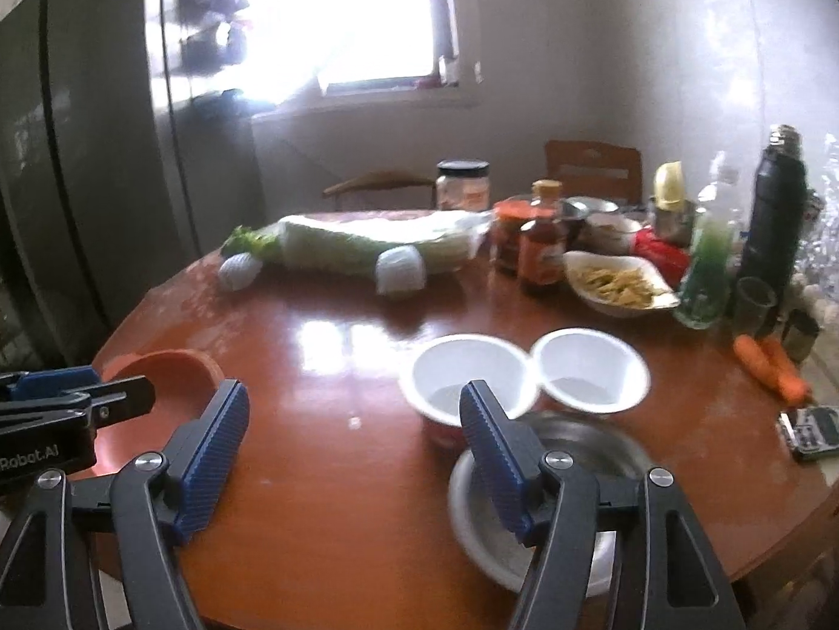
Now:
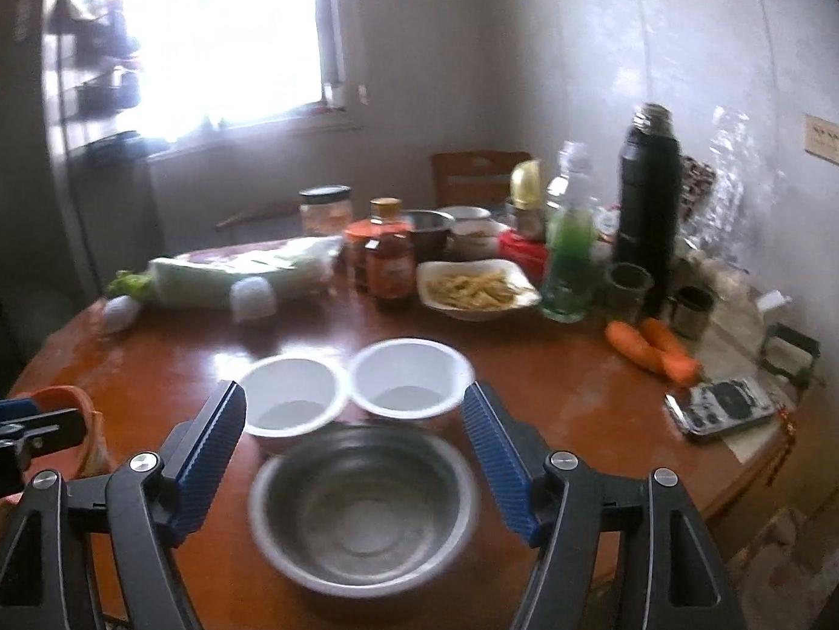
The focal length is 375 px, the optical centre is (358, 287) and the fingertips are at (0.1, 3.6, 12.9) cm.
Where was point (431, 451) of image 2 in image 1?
[622, 450]
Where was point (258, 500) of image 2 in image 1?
[459, 489]
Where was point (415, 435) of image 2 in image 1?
[607, 432]
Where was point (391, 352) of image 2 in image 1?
[566, 341]
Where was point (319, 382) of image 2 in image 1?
[502, 367]
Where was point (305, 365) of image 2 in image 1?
[484, 346]
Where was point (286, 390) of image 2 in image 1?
[465, 372]
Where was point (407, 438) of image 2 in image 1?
[599, 434]
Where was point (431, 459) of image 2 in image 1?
[620, 459]
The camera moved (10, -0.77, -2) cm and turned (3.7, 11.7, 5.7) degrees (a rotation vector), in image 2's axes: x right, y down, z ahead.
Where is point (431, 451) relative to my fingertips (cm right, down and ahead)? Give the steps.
Match in image 1: (622, 450)
Lens distortion: too large to triangulate
Depth by eye ≈ 25.2 cm
Right of the camera ≈ 5.3 cm
Down from the camera ≈ 12.0 cm
From the fingertips = (right, down, depth) − fingertips = (5.3, 12.0, 25.2) − (0.1, 3.6, 12.9) = (5.2, 8.4, 12.3) cm
Is that point where the fingertips would close? no
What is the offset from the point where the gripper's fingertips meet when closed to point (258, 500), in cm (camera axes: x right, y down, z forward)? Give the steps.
Match in image 1: (459, 489)
Lens distortion: too large to triangulate
Depth by eye ≈ 21.4 cm
Right of the camera ≈ -6.7 cm
Down from the camera ≈ 14.2 cm
From the fingertips = (right, down, depth) − fingertips = (-6.7, 14.2, 21.4) − (0.1, 3.6, 12.9) = (-6.8, 10.6, 8.5) cm
Is that point where the fingertips would close? no
